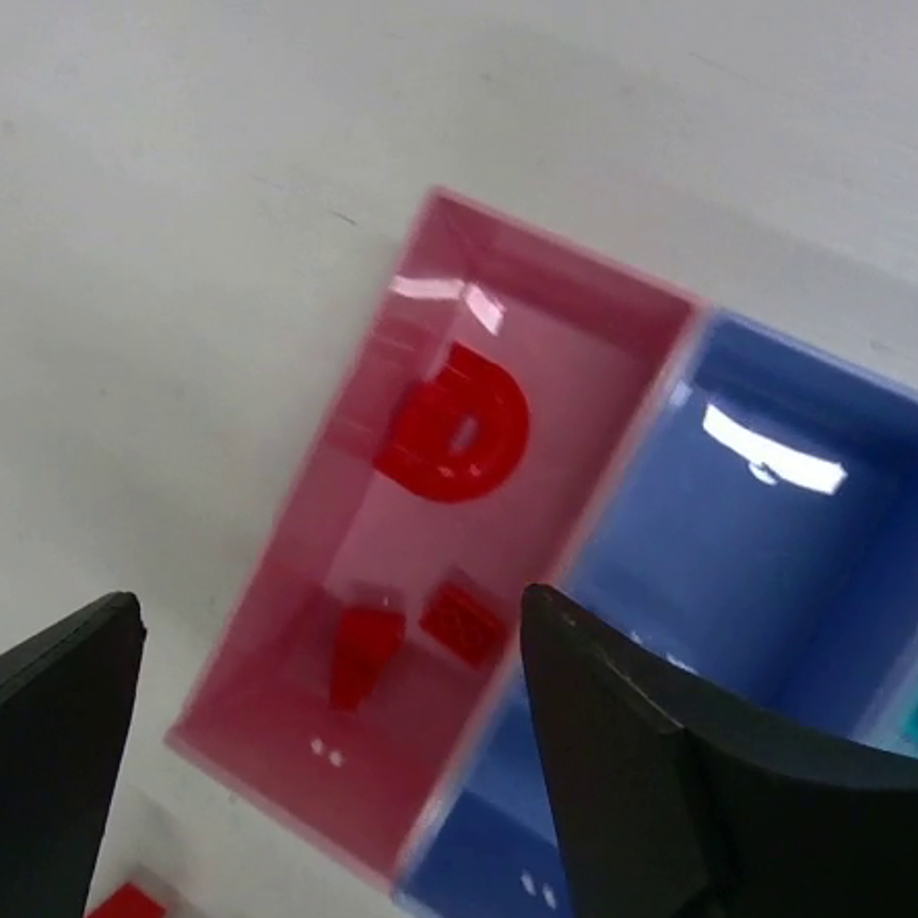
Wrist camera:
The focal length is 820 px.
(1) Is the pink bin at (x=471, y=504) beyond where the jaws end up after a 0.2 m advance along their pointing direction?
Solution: No.
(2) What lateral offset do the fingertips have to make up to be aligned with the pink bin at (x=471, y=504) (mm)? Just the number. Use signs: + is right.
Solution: 43
